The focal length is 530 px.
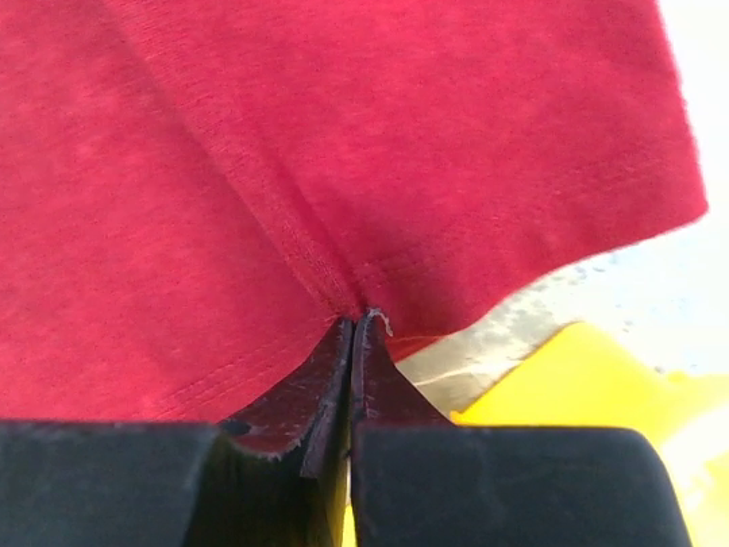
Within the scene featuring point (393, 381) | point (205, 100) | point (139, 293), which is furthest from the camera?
point (139, 293)

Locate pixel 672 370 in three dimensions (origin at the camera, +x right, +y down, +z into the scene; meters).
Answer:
(0.109, 0.034, 0.185)

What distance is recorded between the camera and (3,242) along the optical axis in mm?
128

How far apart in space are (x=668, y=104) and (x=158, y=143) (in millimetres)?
127

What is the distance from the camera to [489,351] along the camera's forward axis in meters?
0.168

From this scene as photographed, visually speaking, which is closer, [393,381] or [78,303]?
[393,381]

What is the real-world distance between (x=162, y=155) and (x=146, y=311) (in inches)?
1.67

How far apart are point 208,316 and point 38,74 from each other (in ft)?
0.224

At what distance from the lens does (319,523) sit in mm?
61

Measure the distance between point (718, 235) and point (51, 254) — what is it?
19.1 centimetres

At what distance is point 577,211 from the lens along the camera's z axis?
14.1 cm

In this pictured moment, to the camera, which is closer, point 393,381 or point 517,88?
point 393,381

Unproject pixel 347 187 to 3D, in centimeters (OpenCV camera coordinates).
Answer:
(-0.4, -2.2, 13.2)

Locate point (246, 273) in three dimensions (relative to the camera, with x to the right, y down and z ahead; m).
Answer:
(-0.031, 0.000, 0.141)

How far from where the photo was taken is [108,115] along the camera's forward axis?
119mm

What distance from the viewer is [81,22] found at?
11.0cm

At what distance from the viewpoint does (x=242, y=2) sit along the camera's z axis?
0.111m

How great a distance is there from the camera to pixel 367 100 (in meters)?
0.125

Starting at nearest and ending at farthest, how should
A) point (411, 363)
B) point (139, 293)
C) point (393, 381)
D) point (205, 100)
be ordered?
point (393, 381) → point (205, 100) → point (139, 293) → point (411, 363)

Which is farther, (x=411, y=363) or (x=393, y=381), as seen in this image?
(x=411, y=363)

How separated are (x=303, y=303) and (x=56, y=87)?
77mm

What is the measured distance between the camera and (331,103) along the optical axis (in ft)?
0.407

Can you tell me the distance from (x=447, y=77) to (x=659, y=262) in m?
0.093
